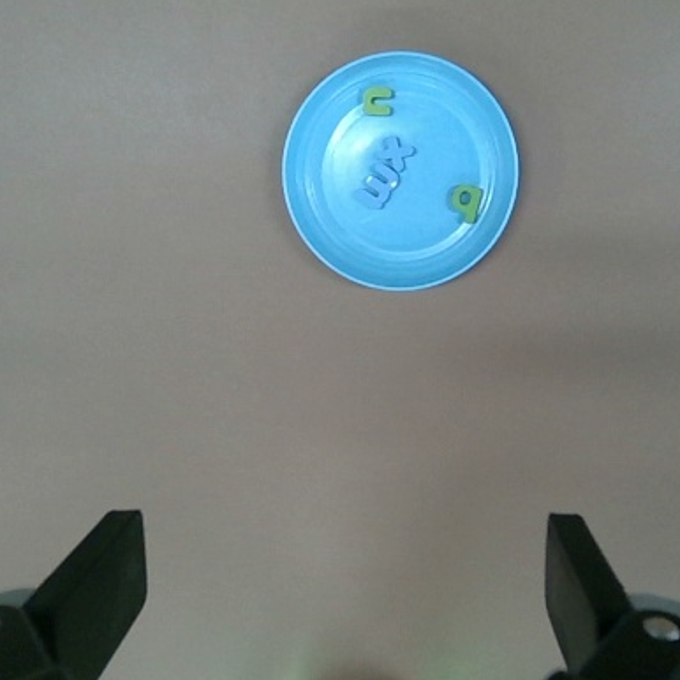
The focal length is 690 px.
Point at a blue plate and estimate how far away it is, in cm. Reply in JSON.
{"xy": [400, 147], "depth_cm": 58.8}
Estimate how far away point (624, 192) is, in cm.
59.6
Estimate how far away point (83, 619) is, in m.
0.12
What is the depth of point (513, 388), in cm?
63.3
